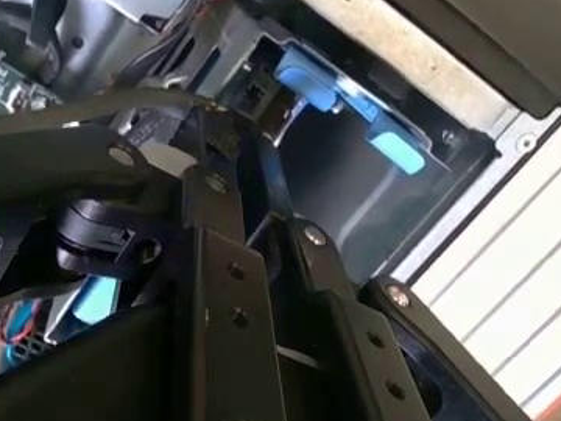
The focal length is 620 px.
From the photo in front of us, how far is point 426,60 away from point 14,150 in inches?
3.88

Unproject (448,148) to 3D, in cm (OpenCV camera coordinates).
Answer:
(4.6, -1.7, 17.6)

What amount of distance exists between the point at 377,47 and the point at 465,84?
0.081 ft

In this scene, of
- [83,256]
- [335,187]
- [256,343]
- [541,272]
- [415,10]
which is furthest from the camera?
[541,272]

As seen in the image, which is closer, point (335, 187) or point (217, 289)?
point (217, 289)

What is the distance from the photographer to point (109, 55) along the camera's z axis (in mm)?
288

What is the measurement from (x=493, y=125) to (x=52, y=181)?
0.371ft

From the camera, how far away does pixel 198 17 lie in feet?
0.65

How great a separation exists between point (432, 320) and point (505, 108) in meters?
0.07

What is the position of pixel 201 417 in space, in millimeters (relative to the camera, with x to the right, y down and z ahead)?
(-9, 22, 66)

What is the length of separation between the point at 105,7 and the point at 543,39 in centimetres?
19.9

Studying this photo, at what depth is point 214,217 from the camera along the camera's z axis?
0.350 ft

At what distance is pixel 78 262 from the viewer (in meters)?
0.10

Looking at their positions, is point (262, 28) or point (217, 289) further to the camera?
point (262, 28)

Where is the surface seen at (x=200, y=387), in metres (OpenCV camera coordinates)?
(-0.009, 0.020, 0.070)

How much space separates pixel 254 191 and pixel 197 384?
0.07 meters

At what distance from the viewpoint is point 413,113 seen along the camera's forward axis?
0.17 meters

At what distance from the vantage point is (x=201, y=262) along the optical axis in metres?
0.09

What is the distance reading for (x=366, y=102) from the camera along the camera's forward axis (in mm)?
177

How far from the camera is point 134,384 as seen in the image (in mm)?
74

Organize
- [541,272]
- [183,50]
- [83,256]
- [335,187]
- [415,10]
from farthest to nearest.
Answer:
[541,272], [335,187], [183,50], [415,10], [83,256]

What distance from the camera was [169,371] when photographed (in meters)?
0.08
